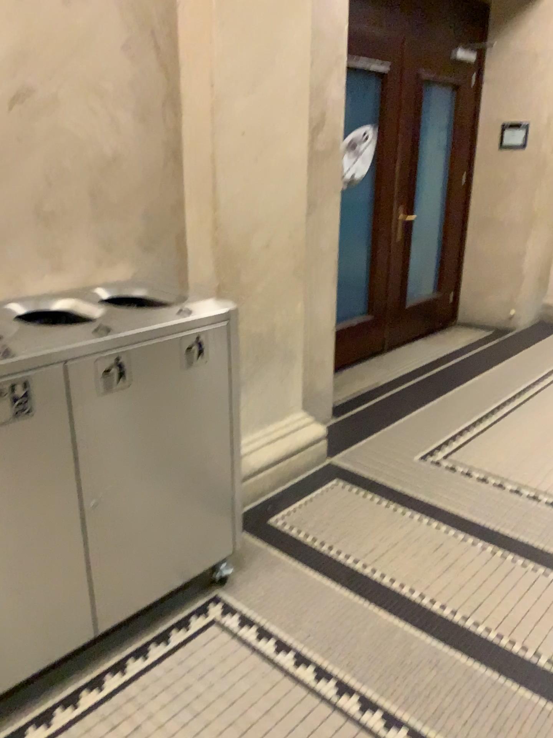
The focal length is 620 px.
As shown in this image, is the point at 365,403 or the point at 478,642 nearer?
the point at 478,642

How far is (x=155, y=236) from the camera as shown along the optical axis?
7.68ft

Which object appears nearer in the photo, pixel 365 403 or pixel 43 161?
pixel 43 161

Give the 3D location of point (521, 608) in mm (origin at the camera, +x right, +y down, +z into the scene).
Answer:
(824, 816, 2082)

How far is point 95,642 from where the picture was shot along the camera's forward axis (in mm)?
1915

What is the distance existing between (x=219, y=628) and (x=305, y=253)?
1.79 meters

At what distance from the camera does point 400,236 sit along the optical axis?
15.3 feet

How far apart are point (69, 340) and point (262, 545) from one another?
4.08 ft

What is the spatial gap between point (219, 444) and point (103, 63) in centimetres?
131

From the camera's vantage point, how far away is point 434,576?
224 centimetres

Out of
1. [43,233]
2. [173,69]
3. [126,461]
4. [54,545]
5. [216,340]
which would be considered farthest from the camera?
[173,69]

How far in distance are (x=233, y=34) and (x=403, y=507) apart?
1.99 m

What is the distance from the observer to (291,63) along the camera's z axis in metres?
2.43

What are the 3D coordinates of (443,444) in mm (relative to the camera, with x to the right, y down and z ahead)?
(884, 411, 3281)

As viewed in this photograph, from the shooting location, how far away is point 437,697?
174 centimetres

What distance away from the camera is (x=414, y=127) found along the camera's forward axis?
4535 millimetres

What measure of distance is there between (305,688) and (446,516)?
3.65ft

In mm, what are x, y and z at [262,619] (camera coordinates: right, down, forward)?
(-51, 829, 2020)

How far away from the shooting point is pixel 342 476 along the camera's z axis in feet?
9.70

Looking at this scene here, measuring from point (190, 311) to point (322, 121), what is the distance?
1516 mm

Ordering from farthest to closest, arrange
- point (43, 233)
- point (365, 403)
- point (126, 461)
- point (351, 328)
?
point (351, 328) > point (365, 403) > point (43, 233) > point (126, 461)

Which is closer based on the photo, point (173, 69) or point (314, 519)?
point (173, 69)

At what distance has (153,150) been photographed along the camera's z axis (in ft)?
7.36
